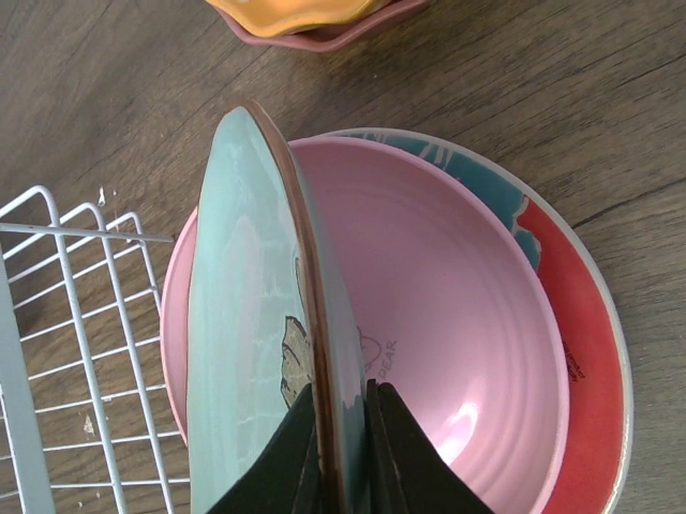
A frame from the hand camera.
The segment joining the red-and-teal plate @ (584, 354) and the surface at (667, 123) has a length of 9.0 cm.
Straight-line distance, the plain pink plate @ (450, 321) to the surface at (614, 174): 8.7 cm.
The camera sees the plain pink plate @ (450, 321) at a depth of 18.4 cm.
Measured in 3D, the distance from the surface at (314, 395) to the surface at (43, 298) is 40.5 cm.
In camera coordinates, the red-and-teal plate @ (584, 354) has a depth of 15.0 cm.
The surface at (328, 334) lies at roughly 7.8 cm from the camera.
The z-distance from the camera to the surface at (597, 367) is 14.6 cm.
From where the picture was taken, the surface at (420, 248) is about 18.4 cm away.
